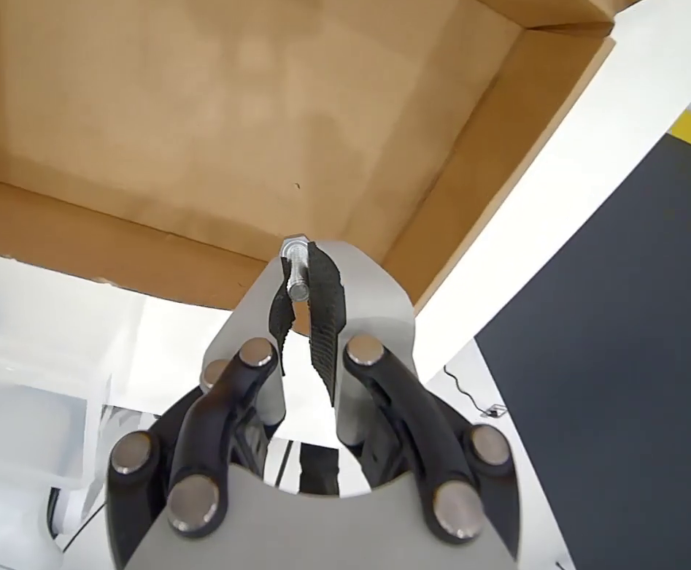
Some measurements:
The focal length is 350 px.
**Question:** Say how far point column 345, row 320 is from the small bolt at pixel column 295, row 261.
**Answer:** 3.9 centimeters.

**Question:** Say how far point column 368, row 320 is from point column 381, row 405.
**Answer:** 2.4 centimeters.

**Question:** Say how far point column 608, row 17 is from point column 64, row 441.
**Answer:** 48.9 centimeters.

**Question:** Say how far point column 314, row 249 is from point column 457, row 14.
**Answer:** 15.6 centimeters.

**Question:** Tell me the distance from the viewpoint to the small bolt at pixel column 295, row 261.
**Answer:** 12.6 centimeters.

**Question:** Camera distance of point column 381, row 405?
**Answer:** 8.2 centimeters.

